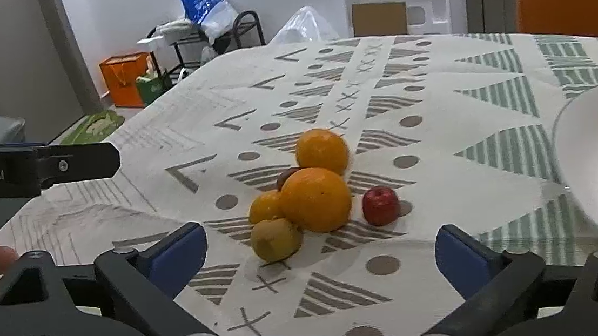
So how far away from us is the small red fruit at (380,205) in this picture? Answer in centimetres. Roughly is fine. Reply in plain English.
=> The distance from the camera to the small red fruit at (380,205) is 24 centimetres.
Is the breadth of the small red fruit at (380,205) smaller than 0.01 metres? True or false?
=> False
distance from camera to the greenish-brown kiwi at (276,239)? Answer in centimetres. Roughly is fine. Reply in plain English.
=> The distance from the camera to the greenish-brown kiwi at (276,239) is 23 centimetres.
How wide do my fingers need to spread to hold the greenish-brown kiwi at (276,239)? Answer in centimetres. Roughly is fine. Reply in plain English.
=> From the image, the width of the greenish-brown kiwi at (276,239) is estimated at 3 centimetres.
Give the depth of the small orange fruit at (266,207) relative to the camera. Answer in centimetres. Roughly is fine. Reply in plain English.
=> The small orange fruit at (266,207) appears at a camera distance of 25 centimetres.
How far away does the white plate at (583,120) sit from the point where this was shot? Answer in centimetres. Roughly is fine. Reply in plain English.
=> The range from the camera to the white plate at (583,120) is 23 centimetres.
